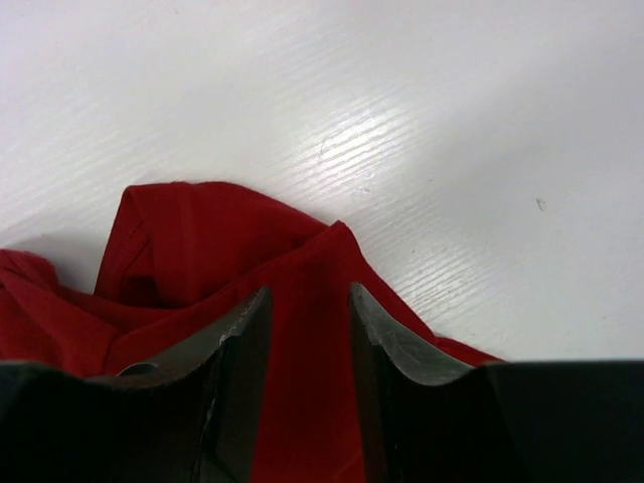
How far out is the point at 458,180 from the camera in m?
0.202

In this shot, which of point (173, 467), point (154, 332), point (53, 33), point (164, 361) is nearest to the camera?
point (173, 467)

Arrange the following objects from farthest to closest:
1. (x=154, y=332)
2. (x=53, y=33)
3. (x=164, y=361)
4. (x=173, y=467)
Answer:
(x=53, y=33) → (x=154, y=332) → (x=164, y=361) → (x=173, y=467)

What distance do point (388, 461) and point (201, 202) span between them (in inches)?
5.68

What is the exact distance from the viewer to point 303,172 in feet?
0.648

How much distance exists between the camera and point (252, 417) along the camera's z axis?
0.107m

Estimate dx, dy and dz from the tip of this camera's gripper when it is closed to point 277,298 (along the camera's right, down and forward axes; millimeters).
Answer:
(-16, 5, 34)

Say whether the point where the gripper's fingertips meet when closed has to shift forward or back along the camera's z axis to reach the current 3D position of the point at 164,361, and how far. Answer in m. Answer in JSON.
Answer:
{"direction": "back", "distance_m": 0.069}

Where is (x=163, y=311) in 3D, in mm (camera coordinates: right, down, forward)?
(-71, 29, 174)

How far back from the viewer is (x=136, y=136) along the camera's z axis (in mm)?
192

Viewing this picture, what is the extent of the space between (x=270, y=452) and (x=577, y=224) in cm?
19.3

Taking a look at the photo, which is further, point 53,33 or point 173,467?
point 53,33

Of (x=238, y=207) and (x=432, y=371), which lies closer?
(x=432, y=371)

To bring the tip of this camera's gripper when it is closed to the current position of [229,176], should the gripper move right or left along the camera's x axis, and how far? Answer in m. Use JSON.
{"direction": "left", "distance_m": 0.041}

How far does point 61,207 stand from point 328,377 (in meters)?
0.154

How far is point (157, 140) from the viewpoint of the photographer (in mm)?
193

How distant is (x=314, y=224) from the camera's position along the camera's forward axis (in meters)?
0.189

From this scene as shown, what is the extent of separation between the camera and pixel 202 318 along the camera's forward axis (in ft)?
0.566

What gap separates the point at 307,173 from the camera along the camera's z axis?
0.649 feet

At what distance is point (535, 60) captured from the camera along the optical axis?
0.198 metres

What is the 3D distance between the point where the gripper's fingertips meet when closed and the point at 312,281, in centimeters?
3.8

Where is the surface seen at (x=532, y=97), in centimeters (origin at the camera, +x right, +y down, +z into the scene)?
(10.6, -7.5, 20.0)

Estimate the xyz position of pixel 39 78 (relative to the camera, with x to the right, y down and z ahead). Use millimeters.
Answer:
(-136, -79, 187)

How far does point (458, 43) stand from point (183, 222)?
15.9cm

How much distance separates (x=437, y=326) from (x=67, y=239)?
0.191 metres

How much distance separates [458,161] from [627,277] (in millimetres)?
112

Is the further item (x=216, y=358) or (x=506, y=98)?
(x=506, y=98)
